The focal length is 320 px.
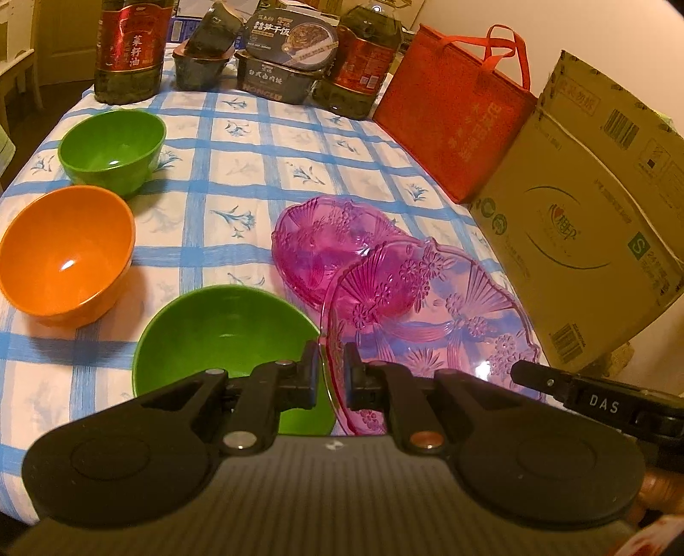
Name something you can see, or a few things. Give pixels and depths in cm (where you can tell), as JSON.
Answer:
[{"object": "cardboard box", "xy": [599, 223], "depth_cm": 35.2}, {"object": "green bowl", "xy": [222, 338], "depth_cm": 26.7}, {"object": "large clear pink glass plate", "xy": [432, 317]}, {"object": "red bag", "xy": [453, 116], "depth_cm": 57.1}, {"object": "orange bowl", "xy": [64, 257], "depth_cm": 25.2}, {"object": "smaller pink glass plate", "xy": [325, 244]}]

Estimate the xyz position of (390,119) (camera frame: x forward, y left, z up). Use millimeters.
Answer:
(711, -138, 371)

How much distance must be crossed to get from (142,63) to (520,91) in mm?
719

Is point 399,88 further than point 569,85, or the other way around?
point 399,88

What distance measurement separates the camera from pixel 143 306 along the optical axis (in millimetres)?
282

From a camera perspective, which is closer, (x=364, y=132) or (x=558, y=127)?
(x=558, y=127)

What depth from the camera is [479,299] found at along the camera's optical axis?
231mm

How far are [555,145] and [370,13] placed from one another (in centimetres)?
48.4

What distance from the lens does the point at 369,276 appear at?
210 mm

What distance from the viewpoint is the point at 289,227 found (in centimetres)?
37.0

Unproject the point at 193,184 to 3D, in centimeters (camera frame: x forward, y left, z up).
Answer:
(40.2, 19.4, 12.0)

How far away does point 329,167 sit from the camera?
1.773 ft

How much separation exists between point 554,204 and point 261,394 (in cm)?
54.5

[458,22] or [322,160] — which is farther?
[458,22]

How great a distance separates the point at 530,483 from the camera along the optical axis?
4.0 centimetres

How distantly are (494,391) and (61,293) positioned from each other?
364mm

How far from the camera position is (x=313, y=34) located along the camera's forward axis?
21.76 inches

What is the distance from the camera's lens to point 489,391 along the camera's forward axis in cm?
8.3
